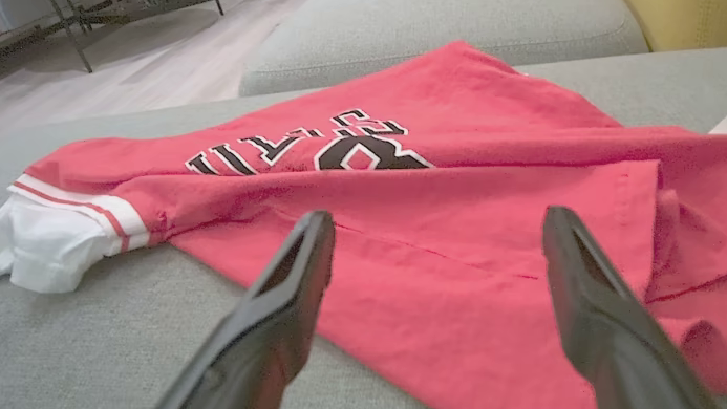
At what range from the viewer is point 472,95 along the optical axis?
1.053ft

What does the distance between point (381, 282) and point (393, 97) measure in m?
0.16

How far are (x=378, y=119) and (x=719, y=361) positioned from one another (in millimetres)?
223

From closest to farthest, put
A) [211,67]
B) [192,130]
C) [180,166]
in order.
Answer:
[180,166] < [192,130] < [211,67]

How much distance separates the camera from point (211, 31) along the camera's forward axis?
2.26 m

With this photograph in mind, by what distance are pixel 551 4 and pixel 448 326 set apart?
56.4cm

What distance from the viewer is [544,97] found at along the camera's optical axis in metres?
0.30

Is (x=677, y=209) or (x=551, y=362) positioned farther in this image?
(x=677, y=209)

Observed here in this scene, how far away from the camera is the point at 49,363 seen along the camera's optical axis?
0.899 feet

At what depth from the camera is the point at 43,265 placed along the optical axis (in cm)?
30.6

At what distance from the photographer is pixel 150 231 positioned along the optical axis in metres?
0.31

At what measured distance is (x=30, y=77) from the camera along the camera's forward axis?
2.21 m

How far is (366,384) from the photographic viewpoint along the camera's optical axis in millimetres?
218

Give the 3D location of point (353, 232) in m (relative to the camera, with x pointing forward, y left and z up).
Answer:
(0.261, 0.004, -0.013)

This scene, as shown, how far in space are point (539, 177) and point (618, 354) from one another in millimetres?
186

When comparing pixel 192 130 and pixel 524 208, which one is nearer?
pixel 524 208

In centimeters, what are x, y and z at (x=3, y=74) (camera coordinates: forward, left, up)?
(232.3, 152.1, 55.4)

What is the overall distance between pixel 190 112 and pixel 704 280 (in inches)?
17.59

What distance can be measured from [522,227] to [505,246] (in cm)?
1.3

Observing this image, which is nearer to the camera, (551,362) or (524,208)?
(551,362)

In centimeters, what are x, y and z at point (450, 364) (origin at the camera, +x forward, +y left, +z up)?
(19.8, -3.3, -5.9)

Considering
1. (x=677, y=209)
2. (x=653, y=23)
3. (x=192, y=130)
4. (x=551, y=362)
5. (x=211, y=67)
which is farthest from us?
(x=211, y=67)

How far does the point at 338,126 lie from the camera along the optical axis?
32.8cm
